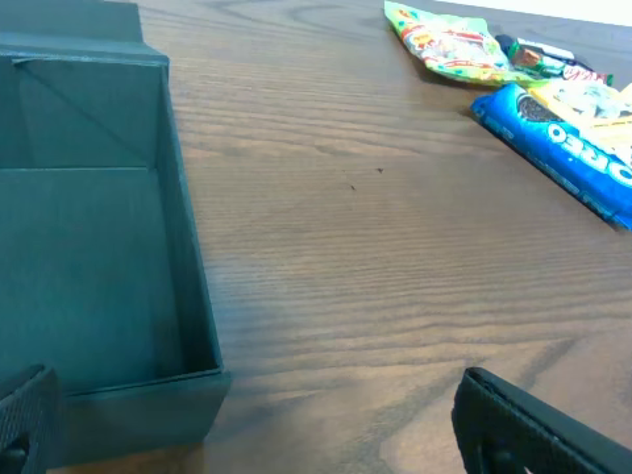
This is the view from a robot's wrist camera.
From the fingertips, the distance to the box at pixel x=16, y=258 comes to 18.8 cm.
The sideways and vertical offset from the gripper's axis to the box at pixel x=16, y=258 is 12.9 cm to the left and 4.0 cm down.
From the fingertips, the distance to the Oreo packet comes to 40.7 cm.
